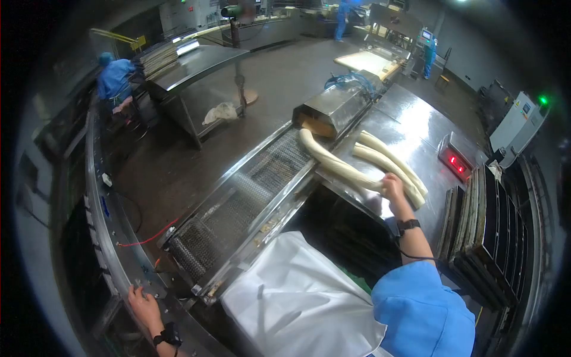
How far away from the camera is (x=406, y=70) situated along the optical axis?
1.89 metres

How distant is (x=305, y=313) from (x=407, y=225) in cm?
32.3

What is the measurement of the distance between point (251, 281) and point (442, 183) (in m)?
0.94

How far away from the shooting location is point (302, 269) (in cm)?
55.2

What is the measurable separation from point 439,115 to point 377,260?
4.109ft

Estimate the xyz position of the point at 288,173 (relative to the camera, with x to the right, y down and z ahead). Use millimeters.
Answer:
(-13, -44, 637)

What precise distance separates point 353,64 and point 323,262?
4.704ft

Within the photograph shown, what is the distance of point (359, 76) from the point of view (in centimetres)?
87.5

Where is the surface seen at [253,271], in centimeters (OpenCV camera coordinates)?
(-14.8, 32.6, 63.6)

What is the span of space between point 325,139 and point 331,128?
5.3 cm

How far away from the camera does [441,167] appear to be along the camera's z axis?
2.347ft

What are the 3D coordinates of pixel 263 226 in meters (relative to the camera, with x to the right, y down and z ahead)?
(-0.113, 0.162, 0.707)

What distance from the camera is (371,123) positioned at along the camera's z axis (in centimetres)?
81.2

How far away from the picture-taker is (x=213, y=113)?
5.420 feet

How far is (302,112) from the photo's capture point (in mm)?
711

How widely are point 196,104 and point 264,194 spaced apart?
1782 millimetres

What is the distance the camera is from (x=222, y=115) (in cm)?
164.8

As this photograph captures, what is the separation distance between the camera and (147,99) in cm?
162.4
